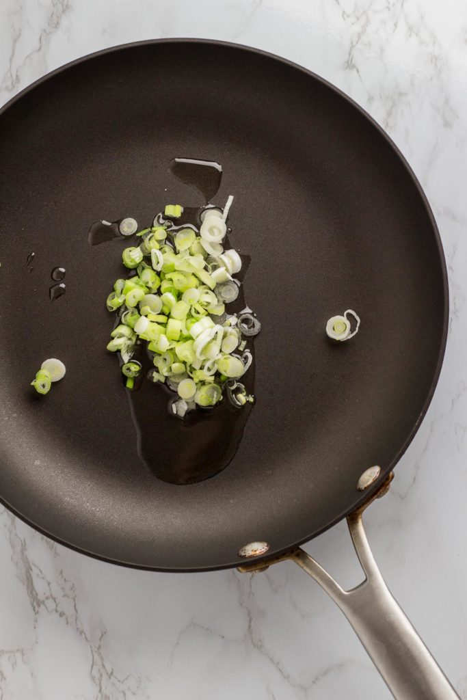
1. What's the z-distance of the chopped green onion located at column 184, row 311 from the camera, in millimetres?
about 497 millimetres
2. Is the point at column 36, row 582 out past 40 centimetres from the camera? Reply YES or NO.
YES
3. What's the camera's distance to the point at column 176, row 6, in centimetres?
about 52.4 centimetres
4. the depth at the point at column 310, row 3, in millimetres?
about 522 millimetres
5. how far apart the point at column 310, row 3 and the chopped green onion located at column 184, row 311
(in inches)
about 7.4 inches
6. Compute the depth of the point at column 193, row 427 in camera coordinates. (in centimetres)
about 50.7 centimetres
